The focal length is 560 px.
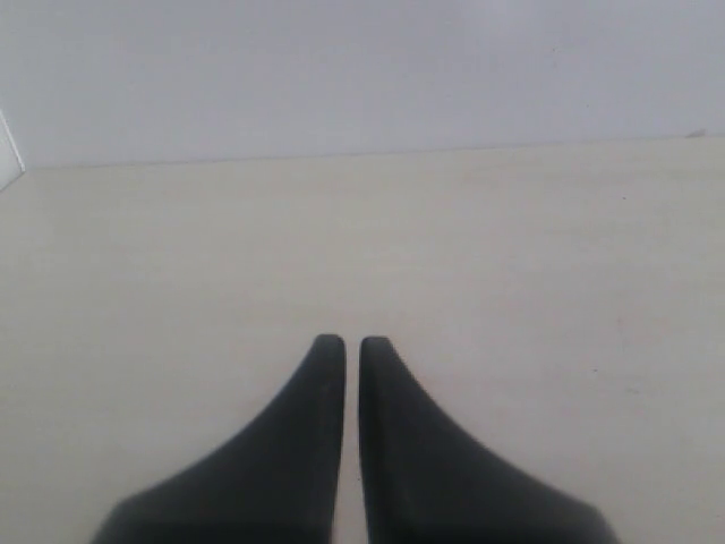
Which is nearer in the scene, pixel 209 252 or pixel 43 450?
pixel 43 450

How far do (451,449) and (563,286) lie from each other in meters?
0.383

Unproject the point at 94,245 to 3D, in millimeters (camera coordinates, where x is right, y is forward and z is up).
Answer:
(-249, 526, 1)

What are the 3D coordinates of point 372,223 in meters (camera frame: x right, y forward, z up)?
(0.011, 0.525, 0.022)

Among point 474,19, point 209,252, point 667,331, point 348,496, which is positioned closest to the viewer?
point 348,496

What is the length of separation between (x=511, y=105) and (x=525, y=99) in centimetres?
1.6

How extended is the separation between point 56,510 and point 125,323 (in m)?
0.152

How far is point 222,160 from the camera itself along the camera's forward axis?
0.672 meters

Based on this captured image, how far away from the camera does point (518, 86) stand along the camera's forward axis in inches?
23.91

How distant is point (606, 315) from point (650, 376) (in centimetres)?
5.9

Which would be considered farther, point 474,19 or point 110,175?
point 110,175

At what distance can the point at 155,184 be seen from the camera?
0.632 metres

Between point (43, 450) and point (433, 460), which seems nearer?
point (433, 460)

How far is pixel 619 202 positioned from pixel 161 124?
1.630ft

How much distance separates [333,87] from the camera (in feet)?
2.012

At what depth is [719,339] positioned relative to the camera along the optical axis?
37.1 cm

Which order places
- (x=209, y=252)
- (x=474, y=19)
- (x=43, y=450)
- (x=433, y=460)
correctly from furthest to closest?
(x=474, y=19), (x=209, y=252), (x=43, y=450), (x=433, y=460)

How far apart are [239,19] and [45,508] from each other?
464 mm

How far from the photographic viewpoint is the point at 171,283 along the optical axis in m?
0.465

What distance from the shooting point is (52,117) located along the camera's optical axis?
645mm

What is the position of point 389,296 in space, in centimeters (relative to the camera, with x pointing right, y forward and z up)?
(2.2, 43.2, -3.9)

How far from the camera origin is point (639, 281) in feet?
1.402

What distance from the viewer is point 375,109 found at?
0.627 meters
